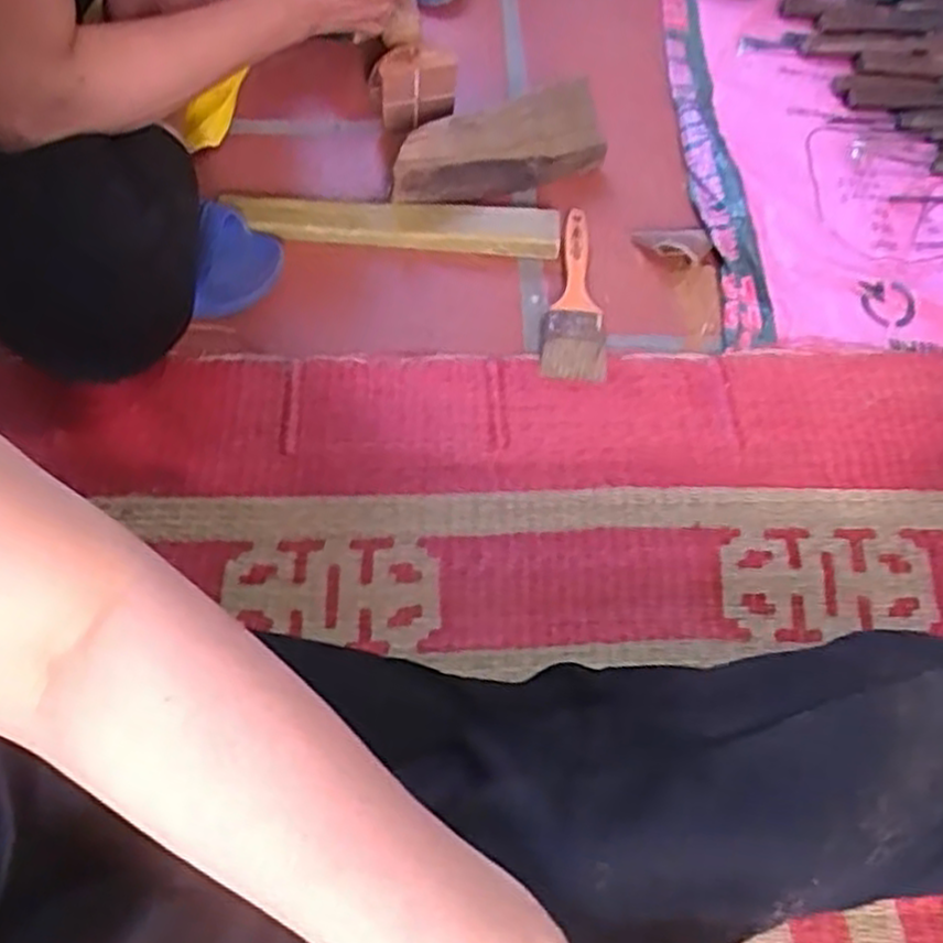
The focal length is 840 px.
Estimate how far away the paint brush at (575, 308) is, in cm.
68.7
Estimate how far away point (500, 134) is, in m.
0.704
